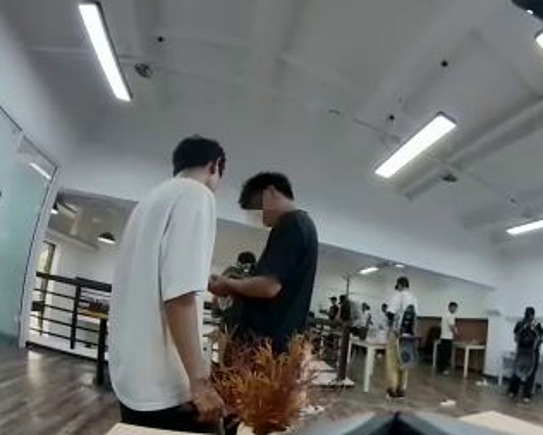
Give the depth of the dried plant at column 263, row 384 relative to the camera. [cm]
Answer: about 42.2 cm
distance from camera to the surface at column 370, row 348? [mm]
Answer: about 3011 mm
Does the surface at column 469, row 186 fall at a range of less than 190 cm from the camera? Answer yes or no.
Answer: no
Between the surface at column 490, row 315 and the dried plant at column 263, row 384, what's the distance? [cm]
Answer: about 554.7 cm
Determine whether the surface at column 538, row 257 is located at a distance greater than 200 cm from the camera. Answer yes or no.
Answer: yes
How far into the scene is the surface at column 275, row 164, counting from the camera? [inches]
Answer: about 160.8 in
